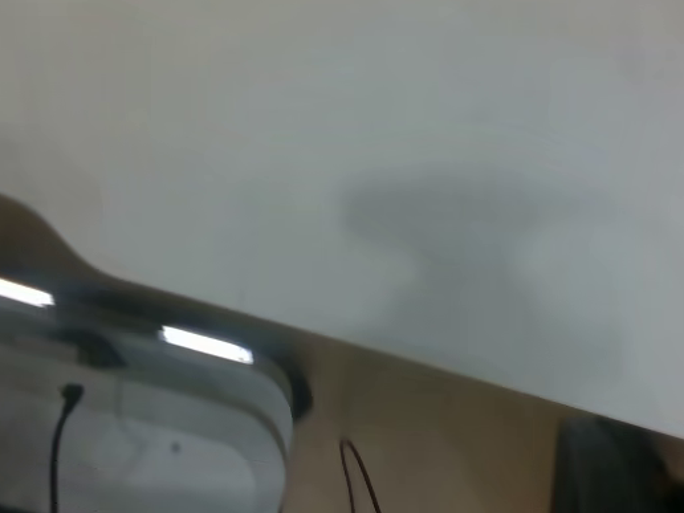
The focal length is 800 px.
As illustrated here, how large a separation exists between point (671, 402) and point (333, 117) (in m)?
0.233

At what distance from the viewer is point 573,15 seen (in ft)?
1.337

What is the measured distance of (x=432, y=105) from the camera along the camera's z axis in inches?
16.12

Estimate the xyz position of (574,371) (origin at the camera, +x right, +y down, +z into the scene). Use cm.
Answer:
(12.3, 6.1, 42.5)

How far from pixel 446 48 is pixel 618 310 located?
16.2 cm

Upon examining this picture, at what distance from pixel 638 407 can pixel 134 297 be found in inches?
10.65

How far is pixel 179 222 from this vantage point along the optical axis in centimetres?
41.1

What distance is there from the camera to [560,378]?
0.425 m

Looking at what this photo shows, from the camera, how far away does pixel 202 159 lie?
16.07 inches

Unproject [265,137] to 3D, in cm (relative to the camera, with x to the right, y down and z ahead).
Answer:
(-3.8, -6.0, 40.8)

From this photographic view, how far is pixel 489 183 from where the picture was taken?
41.4 cm

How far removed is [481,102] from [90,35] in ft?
0.643

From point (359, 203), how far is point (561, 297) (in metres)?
0.116

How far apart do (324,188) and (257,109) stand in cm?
5.2

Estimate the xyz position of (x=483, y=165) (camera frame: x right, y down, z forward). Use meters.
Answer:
(0.072, -0.047, 0.413)

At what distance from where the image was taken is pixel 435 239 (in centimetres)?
41.6

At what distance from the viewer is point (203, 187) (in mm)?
409

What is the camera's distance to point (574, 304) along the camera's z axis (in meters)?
0.421
